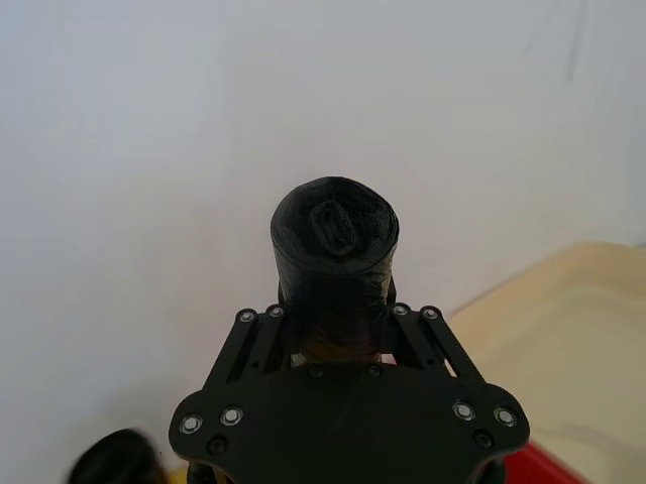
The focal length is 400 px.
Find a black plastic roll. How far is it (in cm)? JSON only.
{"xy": [335, 231], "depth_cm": 13.9}
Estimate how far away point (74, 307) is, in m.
0.236
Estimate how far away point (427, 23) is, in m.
0.319
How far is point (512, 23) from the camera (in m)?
0.366
